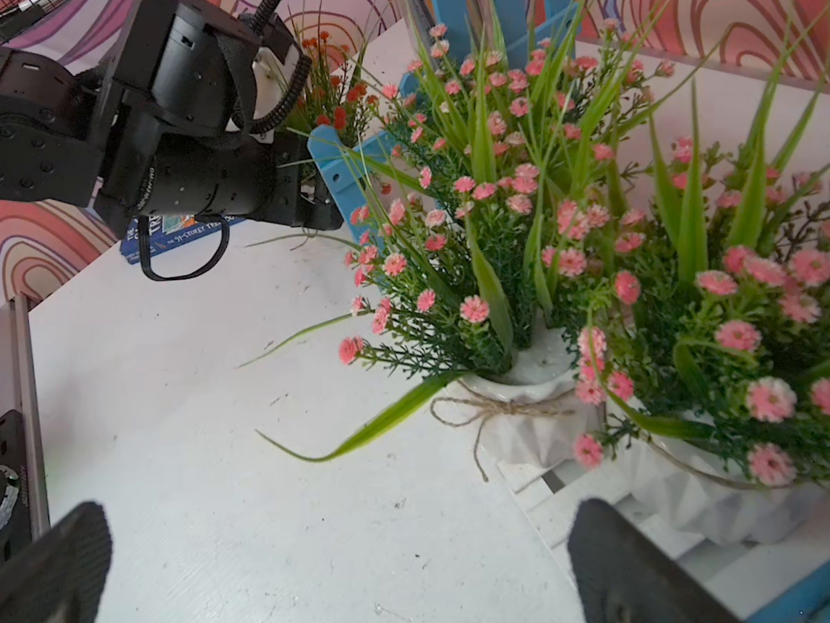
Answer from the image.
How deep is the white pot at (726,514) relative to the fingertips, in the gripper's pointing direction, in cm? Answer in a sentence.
To be level with the white pot at (726,514), the gripper must still advance 7.9 cm.
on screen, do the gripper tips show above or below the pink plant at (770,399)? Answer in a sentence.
The gripper tips appear below the pink plant at (770,399) in the camera image.
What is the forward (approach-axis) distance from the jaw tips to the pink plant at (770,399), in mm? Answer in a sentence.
For the fingertips to be even with the pink plant at (770,399), the arm must advance 42 mm.
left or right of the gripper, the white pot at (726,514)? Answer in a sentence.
To line up with the white pot at (726,514), the gripper must shift right.
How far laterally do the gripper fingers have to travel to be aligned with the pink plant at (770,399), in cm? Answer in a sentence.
Centering the tool tip on the pink plant at (770,399) calls for a sideways translation of 11.8 cm to the right.
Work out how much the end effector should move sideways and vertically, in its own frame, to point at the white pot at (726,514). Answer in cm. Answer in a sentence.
It's 16.4 cm to the right and 10.1 cm down in the gripper's frame.
